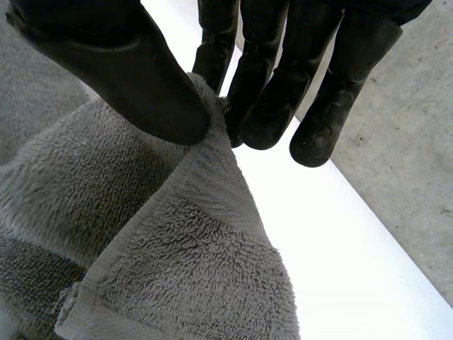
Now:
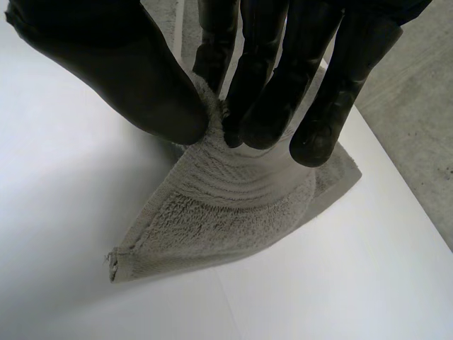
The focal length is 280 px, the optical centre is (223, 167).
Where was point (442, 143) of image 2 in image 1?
[349, 113]
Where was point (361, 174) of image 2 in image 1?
hidden
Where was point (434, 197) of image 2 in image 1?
[350, 163]
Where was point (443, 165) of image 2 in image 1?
[353, 133]
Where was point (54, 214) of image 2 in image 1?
out of view
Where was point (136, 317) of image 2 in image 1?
out of view
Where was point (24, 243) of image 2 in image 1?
out of view
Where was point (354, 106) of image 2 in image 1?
hidden
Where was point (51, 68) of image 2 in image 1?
out of view
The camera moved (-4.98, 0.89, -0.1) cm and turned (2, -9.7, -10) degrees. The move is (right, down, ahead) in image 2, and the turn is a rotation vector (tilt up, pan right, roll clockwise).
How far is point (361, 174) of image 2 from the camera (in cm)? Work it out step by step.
Same point in image 1: hidden, so can't triangulate
Estimated depth: about 43.9 cm
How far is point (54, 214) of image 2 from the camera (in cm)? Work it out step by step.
Same point in image 1: out of view, so can't triangulate
Estimated depth: about 16.2 cm
